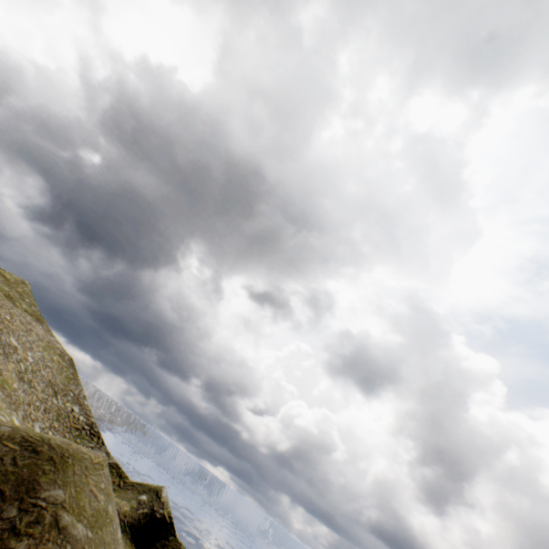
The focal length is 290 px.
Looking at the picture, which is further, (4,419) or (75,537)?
(4,419)

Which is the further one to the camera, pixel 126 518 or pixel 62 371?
pixel 62 371

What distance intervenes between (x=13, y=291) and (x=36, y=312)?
5975 mm

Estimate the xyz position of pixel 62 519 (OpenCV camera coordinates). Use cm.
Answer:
(-1133, 1313, 1586)

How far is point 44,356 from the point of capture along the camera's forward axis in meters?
45.1

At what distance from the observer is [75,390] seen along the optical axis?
46975 millimetres

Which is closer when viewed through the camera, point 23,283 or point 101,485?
point 101,485

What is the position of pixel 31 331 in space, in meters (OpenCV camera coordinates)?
(-37.75, 8.92, 46.12)

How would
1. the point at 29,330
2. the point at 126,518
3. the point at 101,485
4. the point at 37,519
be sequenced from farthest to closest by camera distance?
the point at 29,330 → the point at 126,518 → the point at 101,485 → the point at 37,519

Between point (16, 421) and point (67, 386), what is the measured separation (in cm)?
1593

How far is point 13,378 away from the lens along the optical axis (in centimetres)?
3488

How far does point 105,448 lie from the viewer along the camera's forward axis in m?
41.9

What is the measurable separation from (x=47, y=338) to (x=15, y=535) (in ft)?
155

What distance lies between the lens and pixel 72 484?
1798 centimetres

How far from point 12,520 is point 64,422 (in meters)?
31.2

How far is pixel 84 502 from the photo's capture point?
59.1 feet

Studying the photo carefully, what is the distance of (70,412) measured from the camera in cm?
4266

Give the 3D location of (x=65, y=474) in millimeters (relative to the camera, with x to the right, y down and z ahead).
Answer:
(-12639, 12138, 17922)

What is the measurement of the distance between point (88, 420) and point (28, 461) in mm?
32021

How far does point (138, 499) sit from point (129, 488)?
10.2 ft

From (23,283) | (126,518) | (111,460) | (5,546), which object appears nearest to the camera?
(5,546)

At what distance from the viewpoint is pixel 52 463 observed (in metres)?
17.7

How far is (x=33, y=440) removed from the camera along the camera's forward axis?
19.0 m
